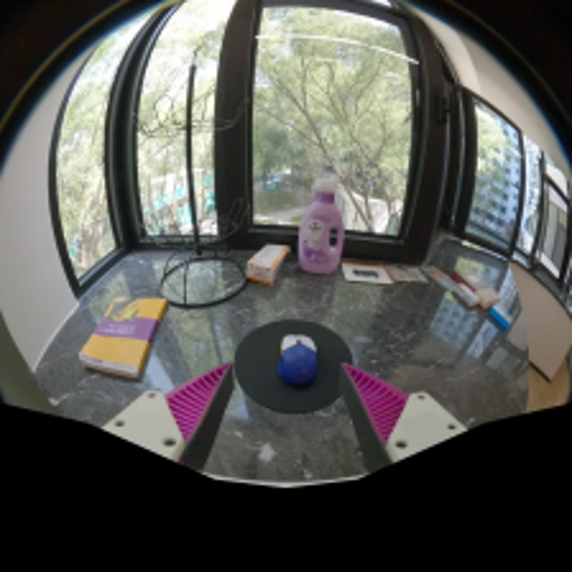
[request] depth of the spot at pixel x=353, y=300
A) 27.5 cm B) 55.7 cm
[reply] B) 55.7 cm
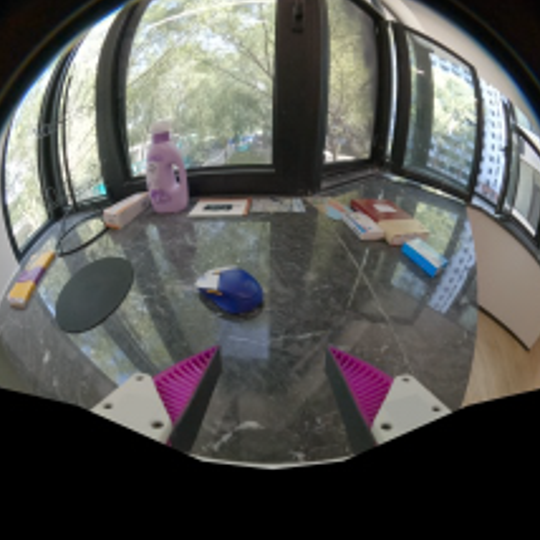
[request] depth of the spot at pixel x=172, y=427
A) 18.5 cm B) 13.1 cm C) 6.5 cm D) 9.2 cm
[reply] C) 6.5 cm
